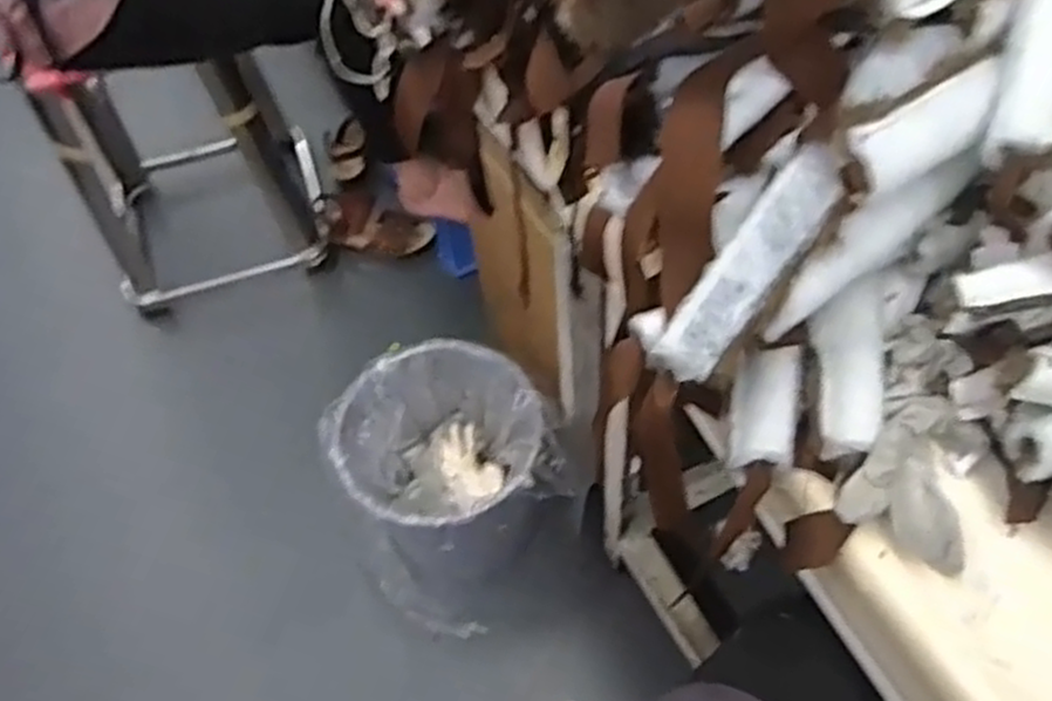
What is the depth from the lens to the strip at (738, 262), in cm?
44.0
